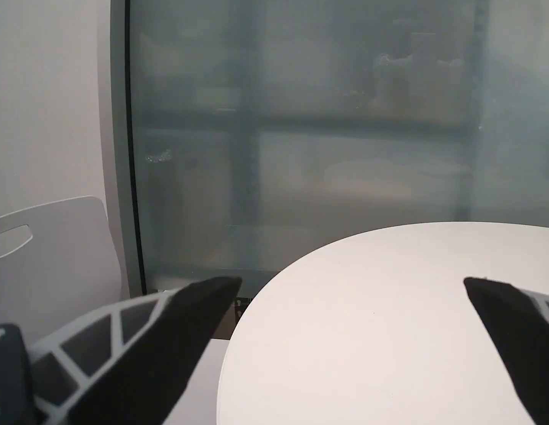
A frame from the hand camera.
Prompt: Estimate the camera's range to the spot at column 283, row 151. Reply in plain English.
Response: It's 93.9 cm away.

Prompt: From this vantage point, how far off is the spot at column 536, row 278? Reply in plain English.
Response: 52.5 cm, roughly.

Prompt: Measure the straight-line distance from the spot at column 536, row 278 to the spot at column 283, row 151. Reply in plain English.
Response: Somewhere around 63.3 cm.

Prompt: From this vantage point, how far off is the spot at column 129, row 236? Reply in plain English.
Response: The spot at column 129, row 236 sits about 105.7 cm away.

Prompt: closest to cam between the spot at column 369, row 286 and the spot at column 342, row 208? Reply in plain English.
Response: I'd say the spot at column 369, row 286.

